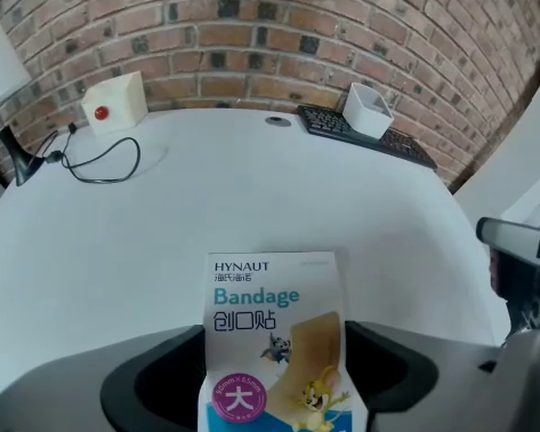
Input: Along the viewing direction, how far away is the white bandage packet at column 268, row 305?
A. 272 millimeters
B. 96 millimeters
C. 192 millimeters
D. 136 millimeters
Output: B. 96 millimeters
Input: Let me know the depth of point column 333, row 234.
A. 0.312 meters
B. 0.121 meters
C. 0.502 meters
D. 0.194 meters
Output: D. 0.194 meters
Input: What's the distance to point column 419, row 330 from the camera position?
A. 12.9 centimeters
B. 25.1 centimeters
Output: A. 12.9 centimeters
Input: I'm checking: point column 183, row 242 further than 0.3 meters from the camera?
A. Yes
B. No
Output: B. No
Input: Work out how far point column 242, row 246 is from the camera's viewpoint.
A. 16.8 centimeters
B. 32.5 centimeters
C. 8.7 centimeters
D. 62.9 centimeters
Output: A. 16.8 centimeters
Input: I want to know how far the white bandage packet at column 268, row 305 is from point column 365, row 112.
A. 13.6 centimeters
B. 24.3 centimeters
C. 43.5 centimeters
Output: C. 43.5 centimeters
